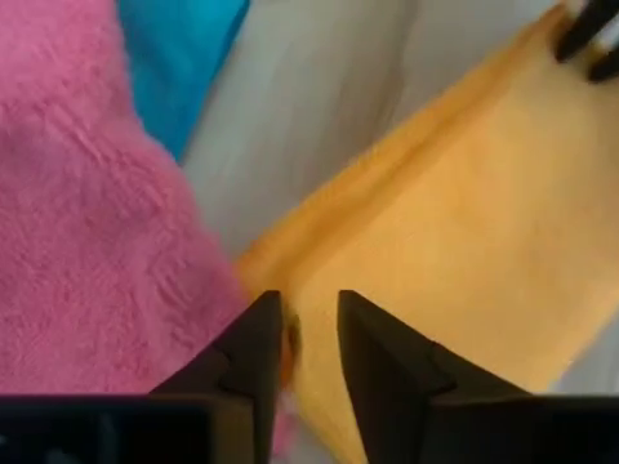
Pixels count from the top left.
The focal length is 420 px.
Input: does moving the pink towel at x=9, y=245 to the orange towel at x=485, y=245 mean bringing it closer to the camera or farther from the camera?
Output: Farther.
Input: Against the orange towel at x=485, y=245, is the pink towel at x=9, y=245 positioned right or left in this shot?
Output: Left.
